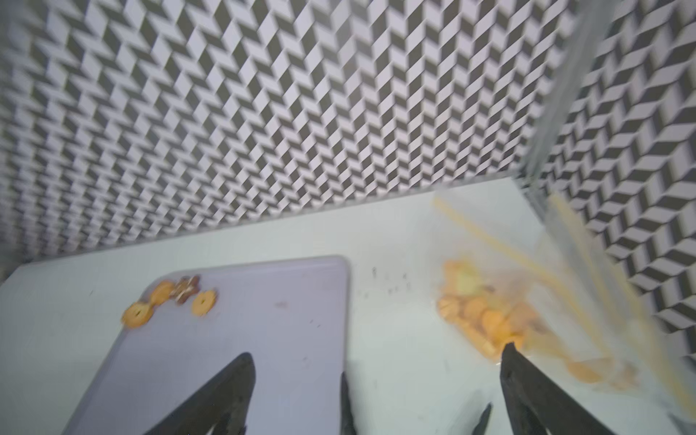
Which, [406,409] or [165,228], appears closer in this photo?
[406,409]

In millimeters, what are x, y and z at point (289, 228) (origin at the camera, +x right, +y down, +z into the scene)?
(-149, 10, 530)

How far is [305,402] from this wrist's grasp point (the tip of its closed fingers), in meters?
0.289

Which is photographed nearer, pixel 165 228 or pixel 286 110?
pixel 286 110

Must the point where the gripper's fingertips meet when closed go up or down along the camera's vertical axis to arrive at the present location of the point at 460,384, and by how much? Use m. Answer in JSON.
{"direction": "down", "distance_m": 0.138}

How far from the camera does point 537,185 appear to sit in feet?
1.666

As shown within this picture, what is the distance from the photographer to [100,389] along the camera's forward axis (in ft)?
1.204

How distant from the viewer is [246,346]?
1.236 ft

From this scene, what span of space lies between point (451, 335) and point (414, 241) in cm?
16.6

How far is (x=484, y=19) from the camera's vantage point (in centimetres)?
34.0

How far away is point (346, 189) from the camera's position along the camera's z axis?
0.534 m

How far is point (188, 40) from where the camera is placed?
1.056 ft

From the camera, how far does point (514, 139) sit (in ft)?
1.561

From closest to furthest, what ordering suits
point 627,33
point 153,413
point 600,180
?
point 627,33, point 153,413, point 600,180

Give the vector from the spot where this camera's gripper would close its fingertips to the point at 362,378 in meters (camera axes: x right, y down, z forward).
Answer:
(0.005, 0.144, 0.234)

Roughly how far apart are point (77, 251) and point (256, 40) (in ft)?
2.132

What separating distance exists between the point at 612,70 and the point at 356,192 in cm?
42.6

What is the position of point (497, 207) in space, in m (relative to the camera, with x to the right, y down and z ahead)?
(0.280, -0.031, 0.490)

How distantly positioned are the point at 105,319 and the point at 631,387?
79.3cm

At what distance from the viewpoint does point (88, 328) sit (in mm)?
438

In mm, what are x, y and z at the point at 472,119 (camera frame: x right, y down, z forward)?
(209, -178, 446)

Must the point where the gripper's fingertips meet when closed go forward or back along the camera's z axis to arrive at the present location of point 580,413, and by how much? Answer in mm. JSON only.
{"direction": "back", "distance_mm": 42}

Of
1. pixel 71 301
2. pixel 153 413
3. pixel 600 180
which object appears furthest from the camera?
pixel 71 301

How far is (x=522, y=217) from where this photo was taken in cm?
46.5

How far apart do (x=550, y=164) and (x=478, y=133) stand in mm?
153

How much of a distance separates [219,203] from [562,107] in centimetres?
67.2

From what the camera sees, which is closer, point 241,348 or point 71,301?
point 241,348
